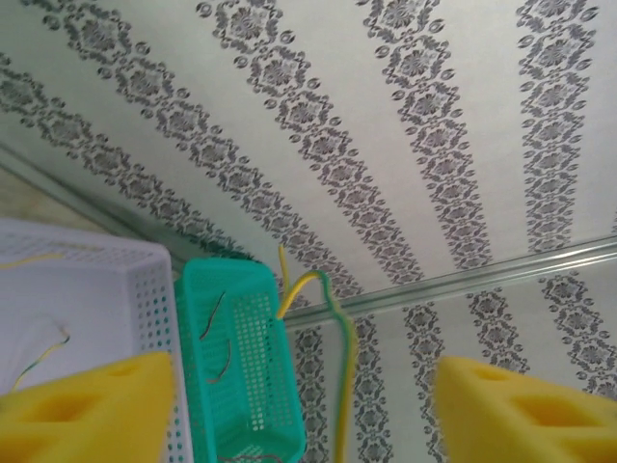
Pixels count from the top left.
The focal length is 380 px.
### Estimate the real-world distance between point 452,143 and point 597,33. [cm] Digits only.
17.6

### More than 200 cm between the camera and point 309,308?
No.

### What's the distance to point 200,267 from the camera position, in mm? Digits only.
566

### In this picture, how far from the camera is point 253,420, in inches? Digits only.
28.2

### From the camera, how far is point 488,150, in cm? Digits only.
51.0

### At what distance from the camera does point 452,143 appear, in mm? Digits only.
499

